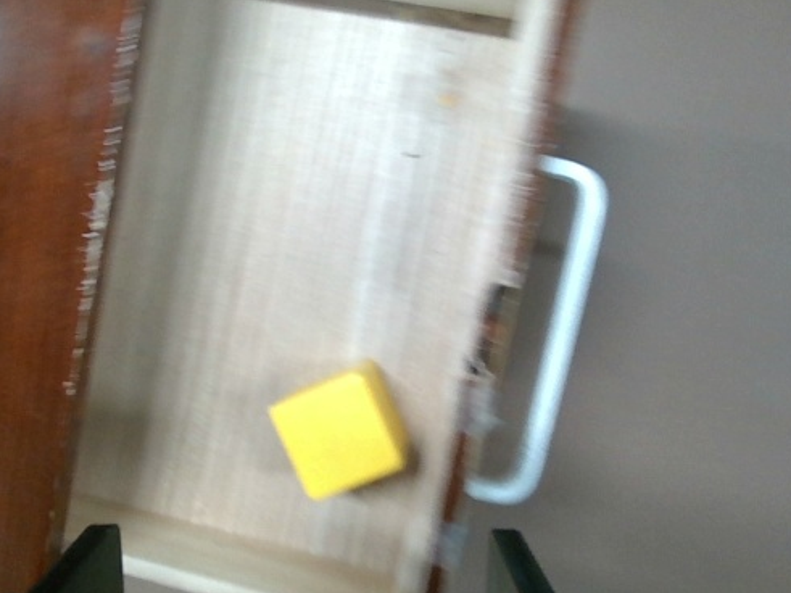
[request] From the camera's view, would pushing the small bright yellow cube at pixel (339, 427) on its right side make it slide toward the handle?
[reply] no
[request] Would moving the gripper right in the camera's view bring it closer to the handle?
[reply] yes
